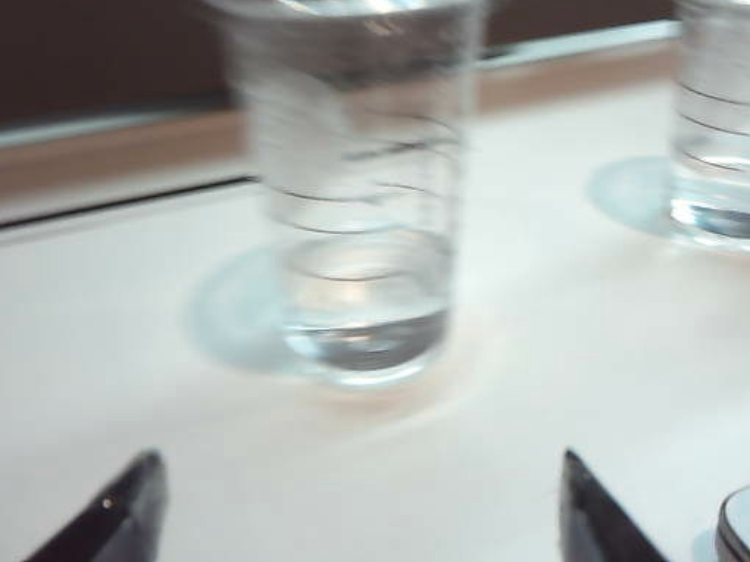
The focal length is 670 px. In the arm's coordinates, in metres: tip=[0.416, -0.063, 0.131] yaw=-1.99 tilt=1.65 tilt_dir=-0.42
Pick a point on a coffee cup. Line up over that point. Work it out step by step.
Coffee cup: pixel (353, 149)
Going straight down, the gripper lands: below the picture
Error right in the picture ≈ -0.013 m
Error up in the picture ≈ 0.123 m
Picture right, in the arm's axes = (cos(yaw), sin(yaw)) = (cos(-1.99), sin(-1.99)) = (-0.407, -0.913)
Picture up, in the arm's axes = (-sin(yaw), cos(yaw)) = (0.913, -0.407)
Move = error right × picture right + error up × picture up = -0.013 × (-0.407, -0.913) + 0.123 × (0.913, -0.407) = (0.118, -0.038) m
New position = tip + move = (0.416, -0.063) + (0.118, -0.038) = (0.534, -0.101) m
Length of the move = √(0.118² + (-0.038)²) = 0.124 m
Already lined up (within 0.02 m)? 0.124 ≥ 0.02, so no
